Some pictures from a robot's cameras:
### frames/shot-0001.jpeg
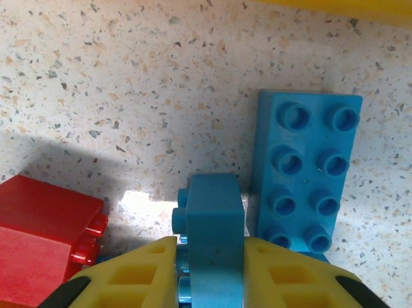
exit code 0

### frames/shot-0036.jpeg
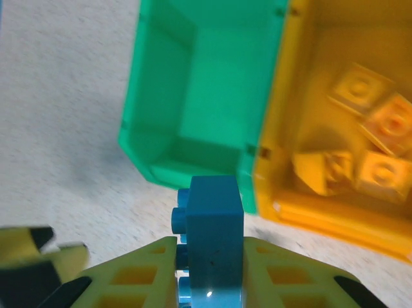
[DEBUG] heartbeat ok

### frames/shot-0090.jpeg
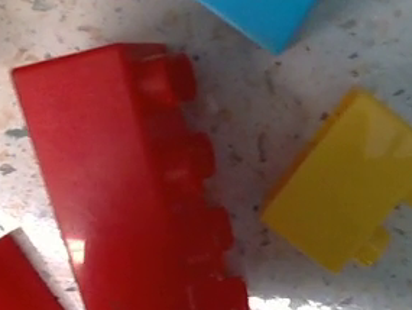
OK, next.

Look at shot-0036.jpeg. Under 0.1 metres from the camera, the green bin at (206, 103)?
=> Nope
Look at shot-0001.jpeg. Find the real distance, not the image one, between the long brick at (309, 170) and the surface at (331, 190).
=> 0.013 metres
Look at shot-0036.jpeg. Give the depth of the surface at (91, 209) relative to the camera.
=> 0.344 metres
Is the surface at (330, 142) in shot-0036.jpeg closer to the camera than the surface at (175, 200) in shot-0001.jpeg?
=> Nope
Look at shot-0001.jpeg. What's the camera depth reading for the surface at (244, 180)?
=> 0.113 metres
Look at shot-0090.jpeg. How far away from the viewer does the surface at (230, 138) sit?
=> 0.123 metres
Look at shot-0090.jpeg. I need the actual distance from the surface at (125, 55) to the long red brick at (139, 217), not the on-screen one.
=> 0.027 metres
